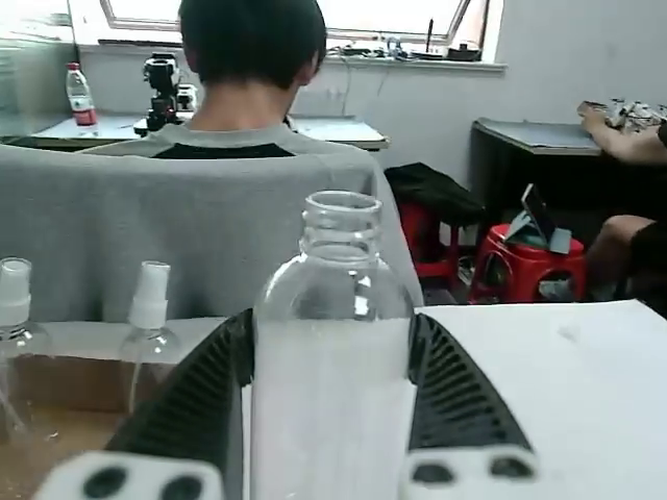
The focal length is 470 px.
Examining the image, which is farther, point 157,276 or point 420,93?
point 420,93

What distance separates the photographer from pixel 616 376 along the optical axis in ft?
1.56

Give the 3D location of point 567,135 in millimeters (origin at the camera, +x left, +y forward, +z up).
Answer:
(-947, 1988, 483)

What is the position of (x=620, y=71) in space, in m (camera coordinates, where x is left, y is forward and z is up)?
(-1.309, 2.218, 0.844)

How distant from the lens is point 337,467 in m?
0.14

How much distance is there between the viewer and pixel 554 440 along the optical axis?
39.3 centimetres

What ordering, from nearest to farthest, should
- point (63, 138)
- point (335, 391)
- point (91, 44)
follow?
point (335, 391) → point (63, 138) → point (91, 44)

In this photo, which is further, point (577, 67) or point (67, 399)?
point (577, 67)

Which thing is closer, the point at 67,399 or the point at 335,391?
the point at 335,391

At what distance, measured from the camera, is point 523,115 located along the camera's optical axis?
2.25 m

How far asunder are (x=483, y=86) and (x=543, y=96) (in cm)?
30.9

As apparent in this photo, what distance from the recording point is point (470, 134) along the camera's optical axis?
2250 mm

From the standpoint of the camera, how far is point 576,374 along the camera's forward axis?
1.555 ft

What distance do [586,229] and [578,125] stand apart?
1.860ft

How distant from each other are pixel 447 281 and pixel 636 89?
51.29 inches

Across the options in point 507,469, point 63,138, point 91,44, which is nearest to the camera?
point 507,469

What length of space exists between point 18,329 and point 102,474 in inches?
12.14

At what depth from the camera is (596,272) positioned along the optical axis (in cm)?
168.9

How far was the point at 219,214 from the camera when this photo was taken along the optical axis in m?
0.48

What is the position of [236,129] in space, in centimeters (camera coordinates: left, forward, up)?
(13.1, 57.9, 14.9)

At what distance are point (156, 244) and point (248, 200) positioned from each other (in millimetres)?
107

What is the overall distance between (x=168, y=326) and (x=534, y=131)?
1939mm

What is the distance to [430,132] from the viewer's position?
221.8 cm
